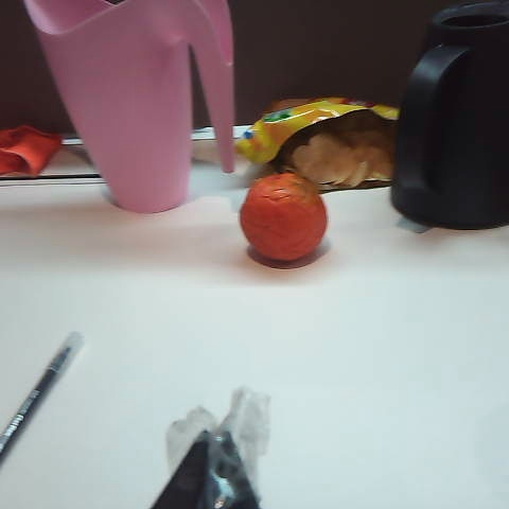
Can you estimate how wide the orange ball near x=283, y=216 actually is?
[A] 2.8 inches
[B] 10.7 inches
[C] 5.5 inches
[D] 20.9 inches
[A] 2.8 inches
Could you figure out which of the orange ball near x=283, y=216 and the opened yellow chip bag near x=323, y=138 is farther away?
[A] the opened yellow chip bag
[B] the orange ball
[A] the opened yellow chip bag
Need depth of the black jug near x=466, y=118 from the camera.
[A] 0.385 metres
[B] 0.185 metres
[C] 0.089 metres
[A] 0.385 metres
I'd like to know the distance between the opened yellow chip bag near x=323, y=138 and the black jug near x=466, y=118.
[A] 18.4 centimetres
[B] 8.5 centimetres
[A] 18.4 centimetres
